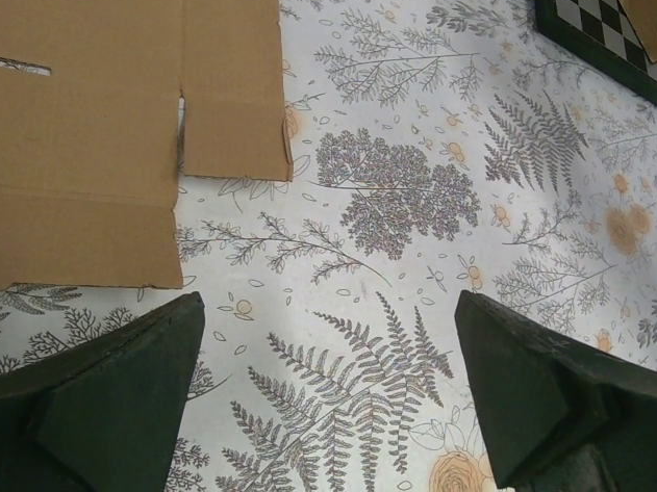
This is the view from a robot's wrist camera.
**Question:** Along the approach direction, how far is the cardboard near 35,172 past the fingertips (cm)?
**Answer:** 7.3 centimeters

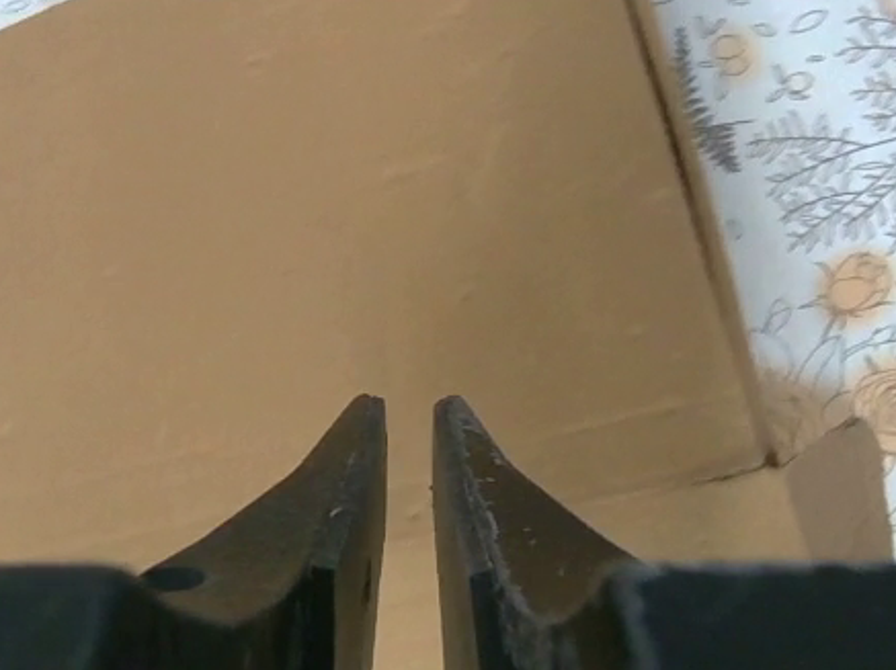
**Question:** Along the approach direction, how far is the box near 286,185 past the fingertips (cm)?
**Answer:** 10.6 centimeters

